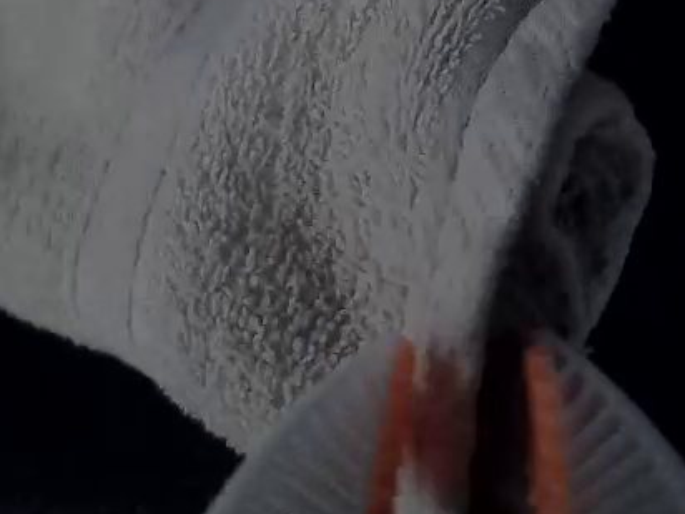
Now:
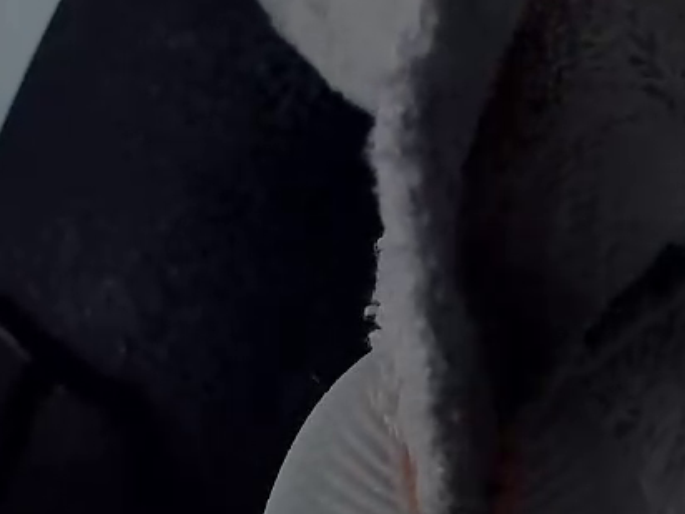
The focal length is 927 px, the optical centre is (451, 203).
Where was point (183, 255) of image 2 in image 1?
out of view
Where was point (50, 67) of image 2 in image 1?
out of view
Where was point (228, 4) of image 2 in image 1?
out of view
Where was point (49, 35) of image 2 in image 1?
out of view
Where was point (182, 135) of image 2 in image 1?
out of view
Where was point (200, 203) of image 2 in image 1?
out of view
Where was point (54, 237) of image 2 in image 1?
out of view
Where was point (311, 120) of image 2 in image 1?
out of view
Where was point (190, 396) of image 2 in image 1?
out of view
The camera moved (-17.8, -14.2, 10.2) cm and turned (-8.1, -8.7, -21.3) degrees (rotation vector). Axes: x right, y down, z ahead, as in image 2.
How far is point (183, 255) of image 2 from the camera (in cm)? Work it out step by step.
Match in image 1: out of view, so can't triangulate
Depth: about 32.5 cm
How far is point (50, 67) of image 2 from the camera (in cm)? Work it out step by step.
Match in image 1: out of view, so can't triangulate
Depth: about 44.4 cm
